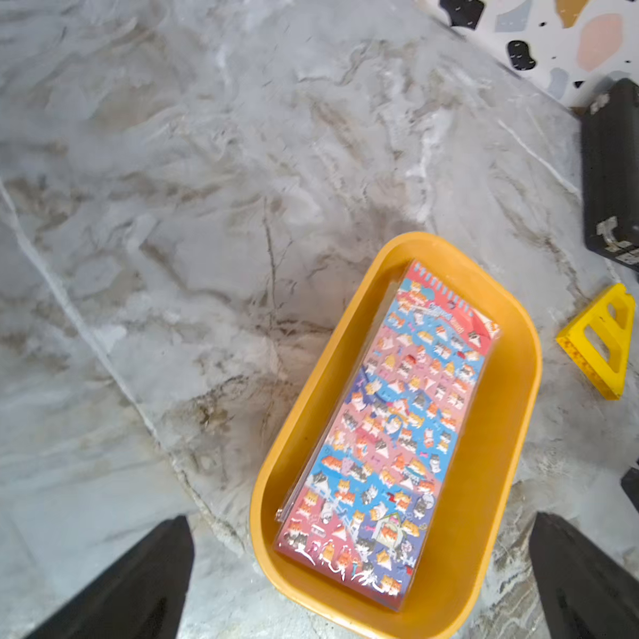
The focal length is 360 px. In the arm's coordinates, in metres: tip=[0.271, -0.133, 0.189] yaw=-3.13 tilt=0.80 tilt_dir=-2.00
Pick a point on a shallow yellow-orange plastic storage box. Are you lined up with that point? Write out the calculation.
Shallow yellow-orange plastic storage box: at (437, 606)
Where the gripper would land, going straight down: (261, 466)
Offset right in the image ≈ 0.110 m
Offset up in the image ≈ -0.082 m
Image right, in the arm's axes = (cos(yaw), sin(yaw)) = (cos(-3.13), sin(-3.13)) = (-1.000, -0.012)
Image up, in the arm's axes = (-sin(yaw), cos(yaw)) = (0.012, -1.000)
Move = offset right * image right + offset up * image up = 0.110 * (-1.000, -0.012) + (-0.082) * (0.012, -1.000) = (-0.111, 0.081) m
Target = tip + move = (0.271, -0.133) + (-0.111, 0.081) = (0.160, -0.052) m
Distance to move = sqrt((-0.111)^2 + 0.081^2) = 0.137 m
Lined up (within 0.02 m)? 0.137 >= 0.02, so no
